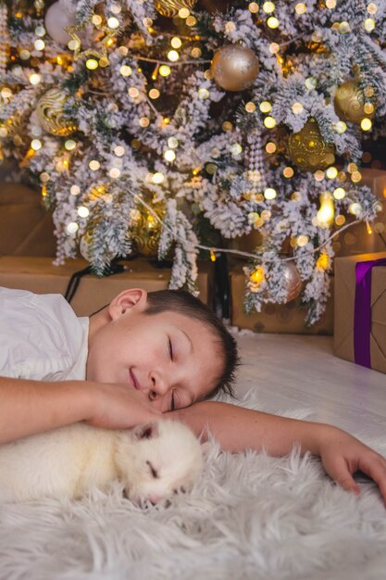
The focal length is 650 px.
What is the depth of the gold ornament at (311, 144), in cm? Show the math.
Edge pixels: (296, 132), (324, 169)
Real size ≈ 11.8 cm
Size in the image = √((324 − 296)² + (169 − 132)²) = 46 px
Distance = focal length × real size ÷ size in the image = 650 × 11.8 ÷ 46 = 166.7 cm
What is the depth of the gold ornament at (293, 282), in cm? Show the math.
Edge pixels: (290, 261), (294, 300)
Real size ≈ 10.6 cm
Size in the image = √((294 − 290)² + (300 − 261)²) = 39 px
Distance = focal length × real size ÷ size in the image = 650 × 10.6 ÷ 39 = 176.7 cm
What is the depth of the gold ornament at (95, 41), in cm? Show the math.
Edge pixels: (67, 29), (119, 29)
Real size ≈ 13.7 cm
Size in the image = 119 − 67 = 52 px
Distance = focal length × real size ÷ size in the image = 650 × 13.7 ÷ 52 = 171.2 cm
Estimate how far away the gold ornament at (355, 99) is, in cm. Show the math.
Edge pixels: (343, 82), (370, 118)
Real size ≈ 11.2 cm
Size in the image = √((370 − 343)² + (118 − 82)²) = 45 px
Distance = focal length × real size ÷ size in the image = 650 × 11.2 ÷ 45 = 161.8 cm
